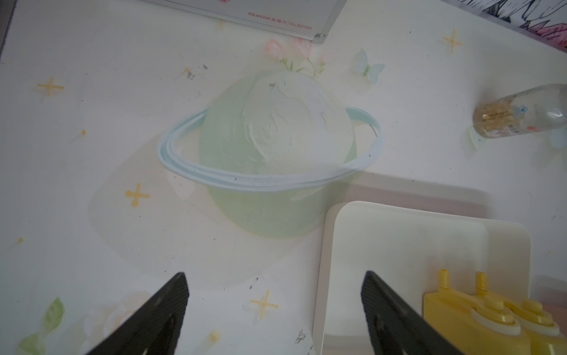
**Question:** Tell me the gap between the fingertips and the white tray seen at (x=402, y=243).
(1) 5.7 in
(2) 9.5 in
**Answer:** (2)

**Question:** Tell me the gap between the fingertips and the yellow sharpener seen at (x=481, y=327).
(1) 9.9 in
(2) 20.2 in
**Answer:** (1)

